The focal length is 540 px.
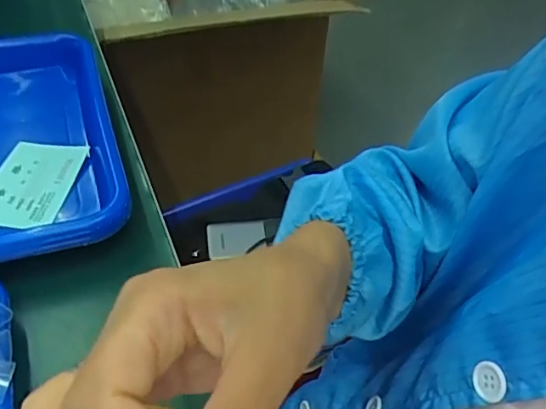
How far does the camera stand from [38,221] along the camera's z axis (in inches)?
15.32

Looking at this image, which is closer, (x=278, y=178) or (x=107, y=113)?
(x=107, y=113)

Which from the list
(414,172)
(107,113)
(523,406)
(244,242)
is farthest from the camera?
(244,242)

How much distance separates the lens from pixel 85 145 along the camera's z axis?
43.0cm

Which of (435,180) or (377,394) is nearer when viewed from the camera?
(435,180)

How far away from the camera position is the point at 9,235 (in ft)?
1.208

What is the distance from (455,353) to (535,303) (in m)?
0.064

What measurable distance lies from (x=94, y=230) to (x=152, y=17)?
0.972 metres

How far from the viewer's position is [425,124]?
0.363 metres

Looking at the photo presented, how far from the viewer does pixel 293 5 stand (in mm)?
1077

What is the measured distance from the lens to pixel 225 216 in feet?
2.537

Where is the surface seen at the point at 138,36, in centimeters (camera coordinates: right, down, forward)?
(-21.1, -26.5, 86.5)

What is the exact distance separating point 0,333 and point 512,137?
296 mm

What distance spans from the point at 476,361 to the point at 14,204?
1.077 ft

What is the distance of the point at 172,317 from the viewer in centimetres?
17.8

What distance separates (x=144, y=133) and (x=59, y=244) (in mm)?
962

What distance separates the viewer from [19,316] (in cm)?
36.3

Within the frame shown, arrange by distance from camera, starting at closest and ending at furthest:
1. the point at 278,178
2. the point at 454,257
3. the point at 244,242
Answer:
1. the point at 454,257
2. the point at 244,242
3. the point at 278,178

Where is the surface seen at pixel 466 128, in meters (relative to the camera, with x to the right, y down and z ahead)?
(0.119, -0.047, 0.329)

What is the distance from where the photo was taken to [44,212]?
39.4 centimetres

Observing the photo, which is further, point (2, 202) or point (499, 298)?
point (2, 202)

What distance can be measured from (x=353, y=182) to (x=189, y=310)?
15.4 centimetres

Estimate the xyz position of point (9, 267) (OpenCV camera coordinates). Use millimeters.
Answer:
(-168, 41, 356)
